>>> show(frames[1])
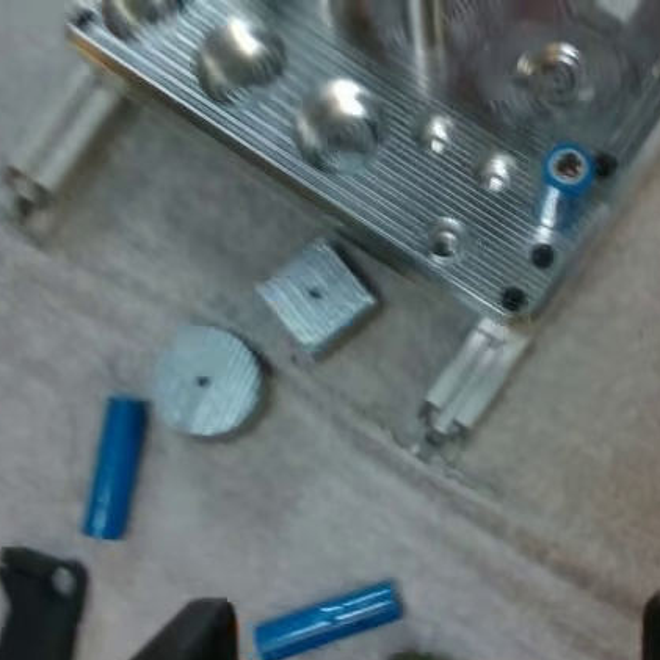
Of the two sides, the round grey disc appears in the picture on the left.
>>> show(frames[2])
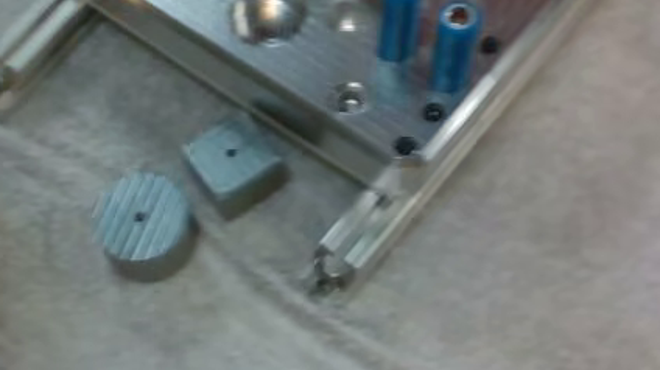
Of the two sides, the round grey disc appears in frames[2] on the left.
